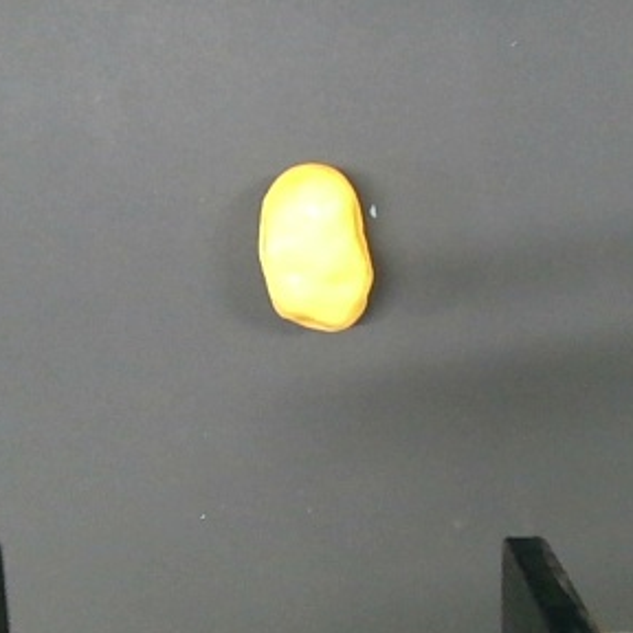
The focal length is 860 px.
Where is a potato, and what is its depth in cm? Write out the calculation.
Pixel: (317, 245)
Edges: (316, 163), (316, 330)
Size in the image = 330 − 163 = 167 px
Physical size ≈ 9.1 cm
Depth = focal length × physical size / size in the image = 860 × 9.1 / 167 = 46.9 cm
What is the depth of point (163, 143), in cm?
49.0
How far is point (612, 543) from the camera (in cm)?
53.0
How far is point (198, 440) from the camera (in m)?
0.524
